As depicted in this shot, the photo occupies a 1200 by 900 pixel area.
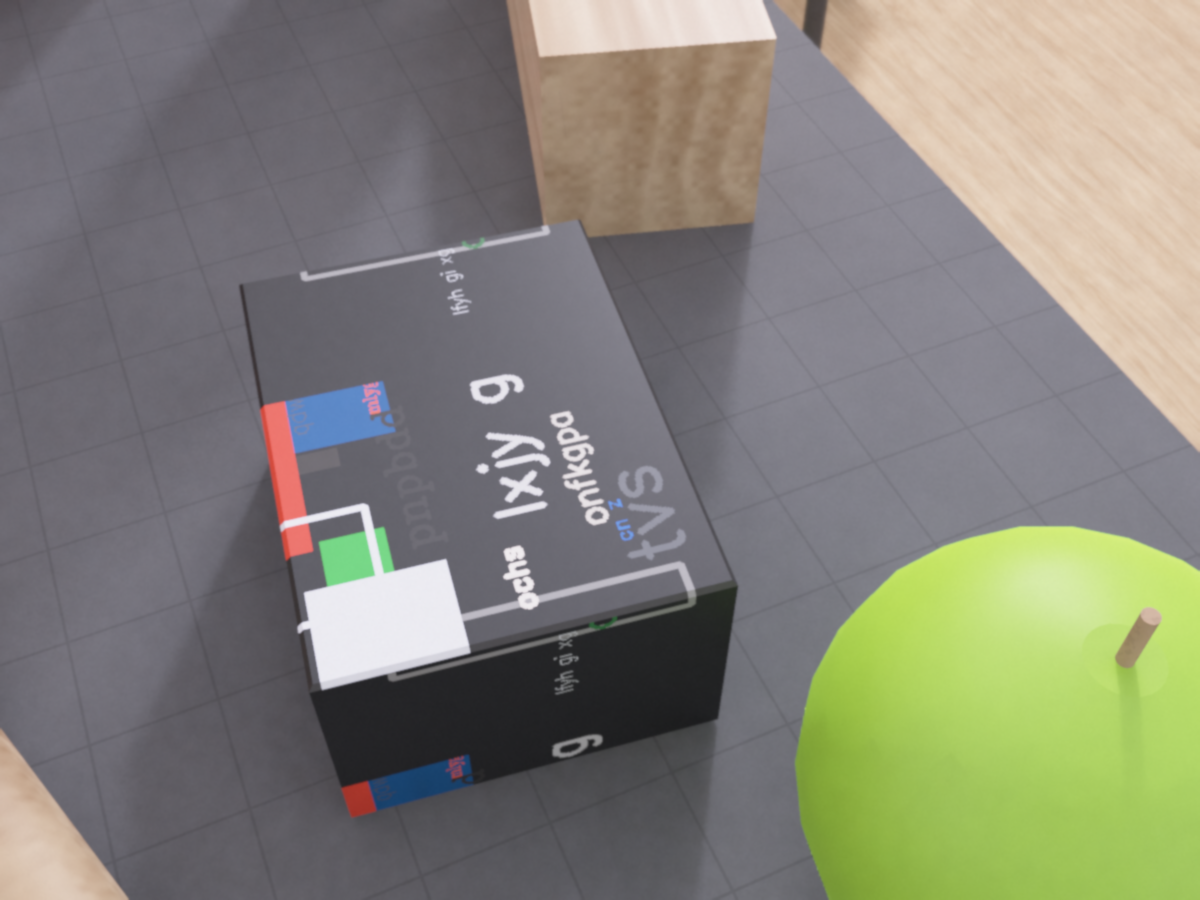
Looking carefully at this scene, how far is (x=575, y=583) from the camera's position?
20.0cm

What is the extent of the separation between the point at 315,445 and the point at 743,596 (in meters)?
0.087

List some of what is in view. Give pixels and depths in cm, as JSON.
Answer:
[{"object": "box", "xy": [482, 515], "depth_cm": 20.9}]

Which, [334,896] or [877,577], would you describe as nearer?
[334,896]

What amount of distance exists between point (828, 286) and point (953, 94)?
1733mm

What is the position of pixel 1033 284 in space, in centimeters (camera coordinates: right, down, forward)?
(10.1, -3.9, 30.7)

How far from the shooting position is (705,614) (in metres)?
0.205

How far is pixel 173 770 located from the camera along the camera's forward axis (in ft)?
0.750

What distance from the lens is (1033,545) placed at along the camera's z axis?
0.602ft

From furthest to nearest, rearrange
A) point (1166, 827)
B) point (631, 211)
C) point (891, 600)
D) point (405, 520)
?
point (631, 211), point (405, 520), point (891, 600), point (1166, 827)

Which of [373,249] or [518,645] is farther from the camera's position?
[373,249]

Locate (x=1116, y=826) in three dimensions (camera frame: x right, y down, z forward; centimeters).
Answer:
(6.1, 4.5, 15.6)

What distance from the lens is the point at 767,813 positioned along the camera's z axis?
22.4cm

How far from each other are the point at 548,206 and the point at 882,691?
0.168m

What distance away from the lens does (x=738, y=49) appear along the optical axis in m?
0.282

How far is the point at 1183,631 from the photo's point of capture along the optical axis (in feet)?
0.554

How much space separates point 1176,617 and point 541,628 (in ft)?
0.286

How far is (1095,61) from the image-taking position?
77.22 inches
